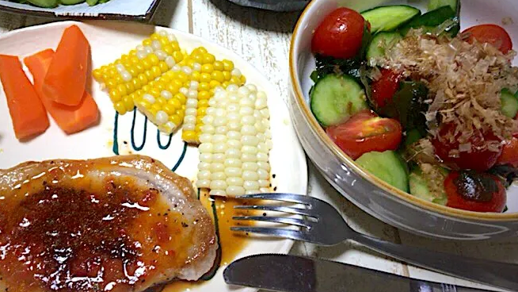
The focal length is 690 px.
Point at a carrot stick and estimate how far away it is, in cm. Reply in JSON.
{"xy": [55, 109], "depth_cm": 43.1}
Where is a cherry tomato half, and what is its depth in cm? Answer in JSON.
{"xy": [366, 134], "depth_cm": 37.2}
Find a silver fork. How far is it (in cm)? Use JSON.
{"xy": [338, 229], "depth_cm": 37.0}
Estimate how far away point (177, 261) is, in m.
0.36
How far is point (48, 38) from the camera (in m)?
0.46
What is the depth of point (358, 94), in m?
0.40
